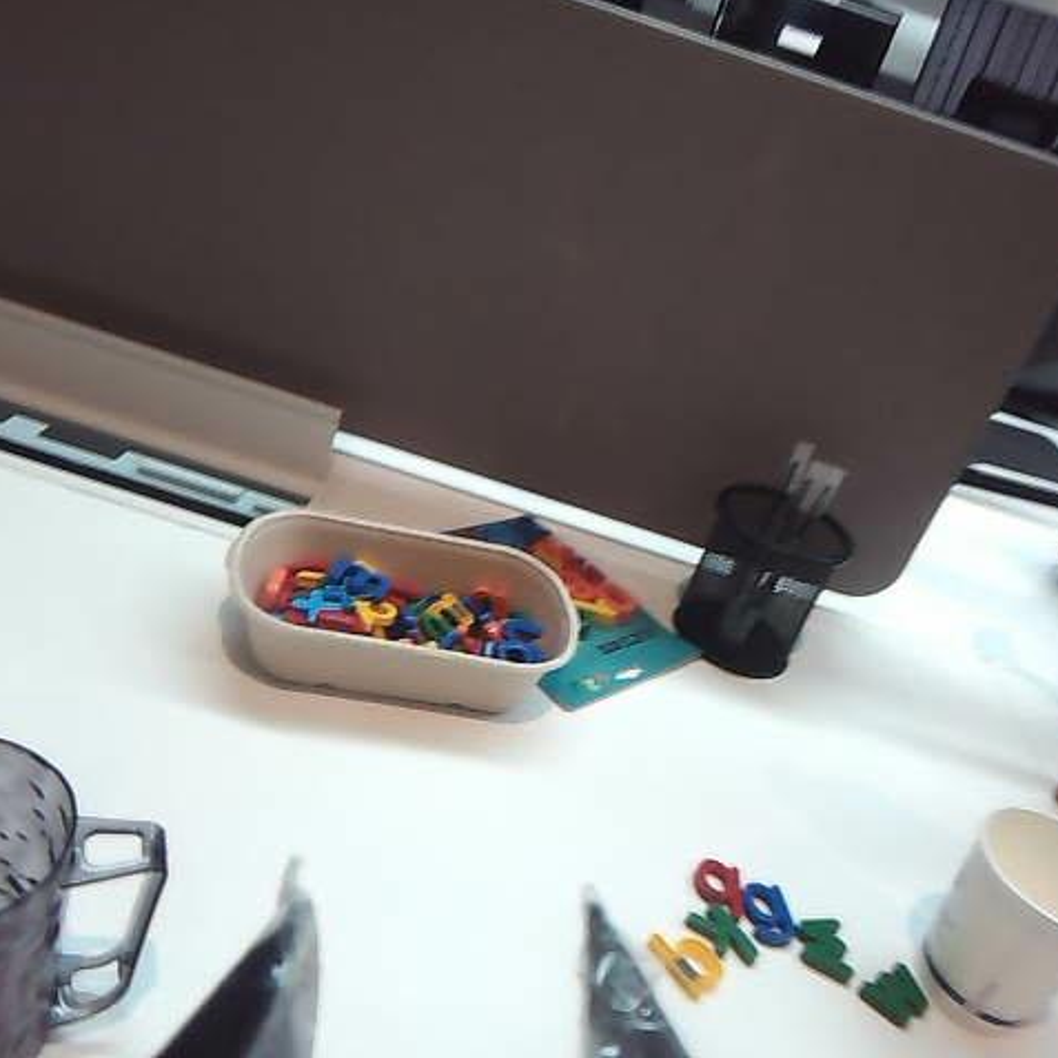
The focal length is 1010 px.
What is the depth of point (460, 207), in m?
0.646
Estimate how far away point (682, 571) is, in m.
0.755
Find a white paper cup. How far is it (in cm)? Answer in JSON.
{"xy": [1048, 870], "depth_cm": 46.6}
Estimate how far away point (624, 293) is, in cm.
65.9
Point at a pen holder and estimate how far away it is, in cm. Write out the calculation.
Position in the image: (761, 571)
Opposite edges: (713, 663), (787, 521)
Size in the image = sqrt((787 - 713)^2 + (663 - 521)^2) = 160 px
True size ≈ 10.6 cm
Depth = focal length * true size / size in the image = 1010 * 10.6 / 160 = 66.9 cm
